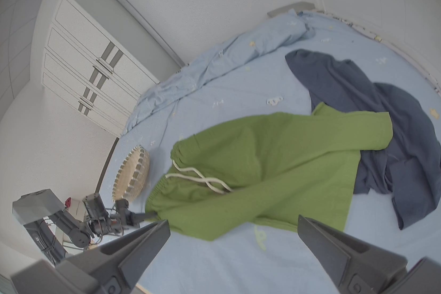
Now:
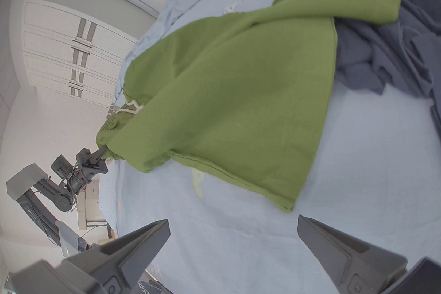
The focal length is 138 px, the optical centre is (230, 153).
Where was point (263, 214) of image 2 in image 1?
[309, 255]
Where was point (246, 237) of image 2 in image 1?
[299, 269]
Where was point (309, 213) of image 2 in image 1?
hidden
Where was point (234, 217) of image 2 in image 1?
[291, 260]
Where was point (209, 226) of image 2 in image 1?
[271, 268]
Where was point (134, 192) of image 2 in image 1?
[171, 240]
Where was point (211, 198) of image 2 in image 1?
[273, 249]
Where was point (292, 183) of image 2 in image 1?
hidden
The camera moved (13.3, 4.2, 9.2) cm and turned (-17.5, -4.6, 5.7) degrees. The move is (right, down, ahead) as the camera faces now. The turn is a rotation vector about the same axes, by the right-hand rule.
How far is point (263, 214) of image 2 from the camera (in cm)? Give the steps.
Match in image 1: (309, 255)
Lens distortion: too large to triangulate
Depth by eye ≈ 11.8 cm
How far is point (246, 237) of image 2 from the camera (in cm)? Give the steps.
Match in image 1: (299, 269)
Lens distortion: too large to triangulate
Depth by eye ≈ 12.3 cm
